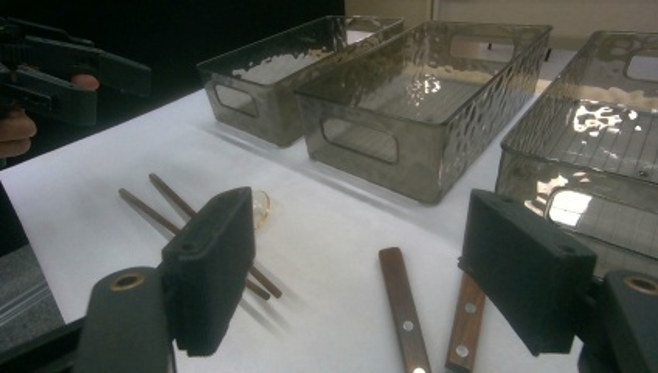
The distance between the camera and the point at <540, 199> comes out to 0.204 metres.
Measured in 3D, the distance from the point at <194, 263> to the point at <275, 157> is 0.316 metres.
From where the picture was taken, the point at <424, 356> is about 0.179 metres away.
